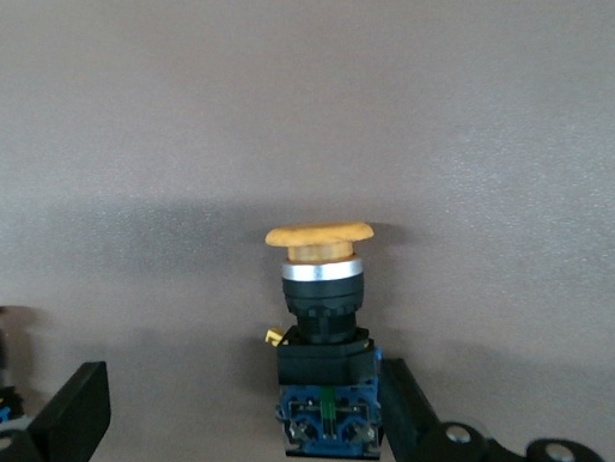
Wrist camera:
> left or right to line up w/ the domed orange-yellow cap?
Right
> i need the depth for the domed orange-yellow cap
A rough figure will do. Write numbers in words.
Six inches
